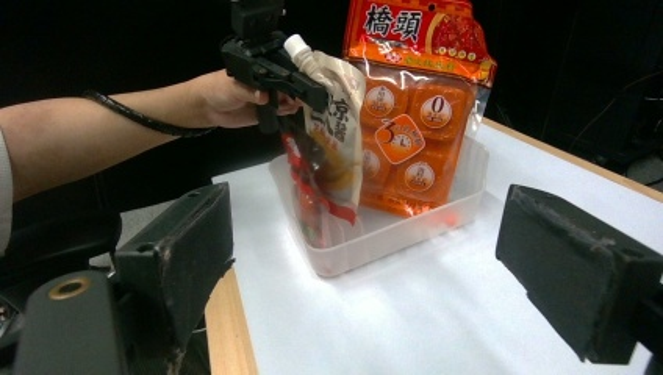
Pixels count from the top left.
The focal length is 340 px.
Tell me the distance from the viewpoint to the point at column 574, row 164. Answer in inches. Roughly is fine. 20 inches
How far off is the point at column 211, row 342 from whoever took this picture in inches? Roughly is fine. 13 inches
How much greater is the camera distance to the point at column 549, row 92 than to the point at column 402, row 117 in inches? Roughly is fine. 40 inches
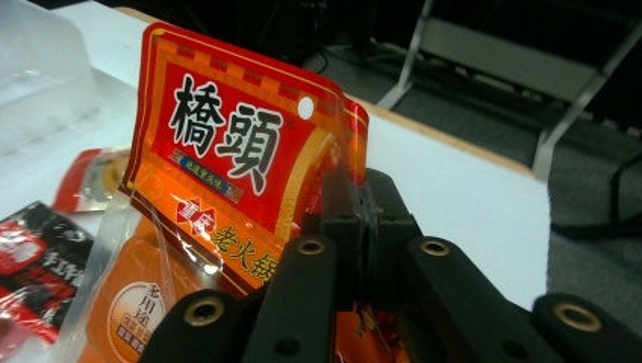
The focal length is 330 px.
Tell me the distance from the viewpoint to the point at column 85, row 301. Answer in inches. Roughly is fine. 9 inches
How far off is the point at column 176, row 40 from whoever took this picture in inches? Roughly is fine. 5 inches
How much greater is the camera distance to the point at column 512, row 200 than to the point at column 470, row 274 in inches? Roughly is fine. 12 inches
